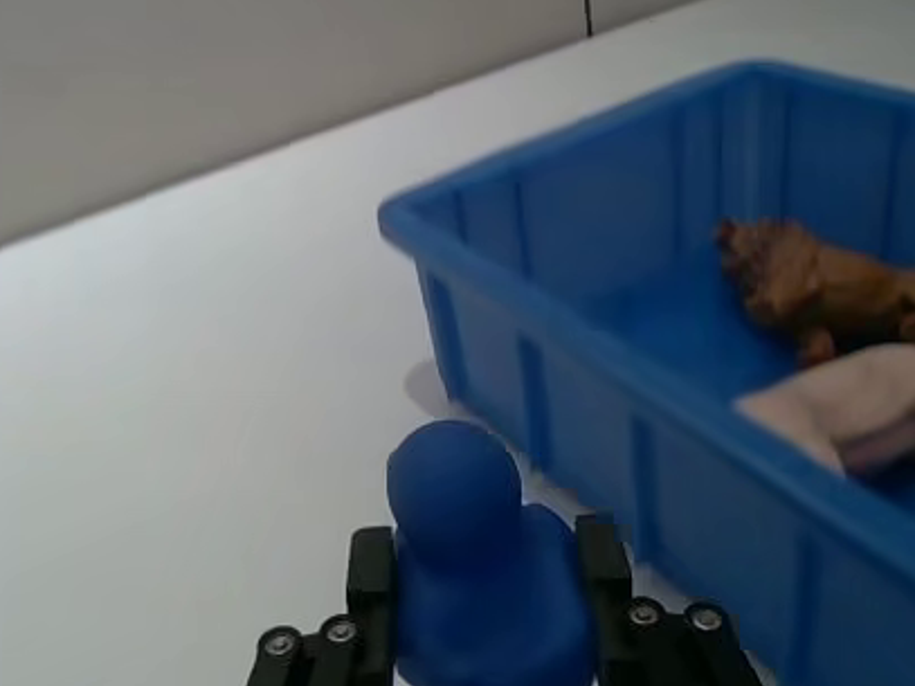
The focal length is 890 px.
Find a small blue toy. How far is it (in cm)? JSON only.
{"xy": [482, 572], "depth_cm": 16.2}
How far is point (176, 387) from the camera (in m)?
0.335
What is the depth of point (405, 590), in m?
0.166
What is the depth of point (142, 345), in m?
0.365
